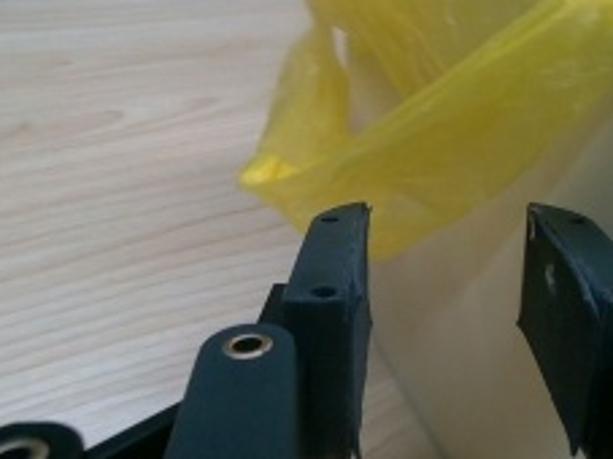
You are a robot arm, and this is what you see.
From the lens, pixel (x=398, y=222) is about 13.2 centimetres away.
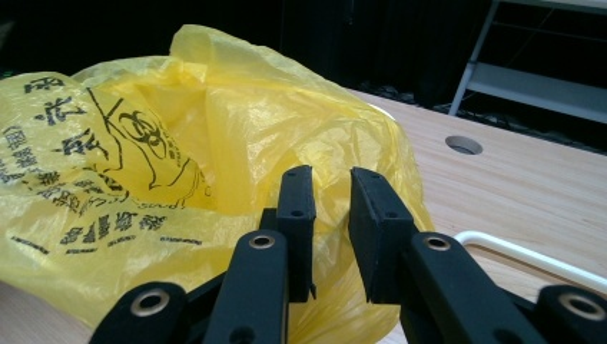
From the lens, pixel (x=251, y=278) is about 5.8 centimetres away.
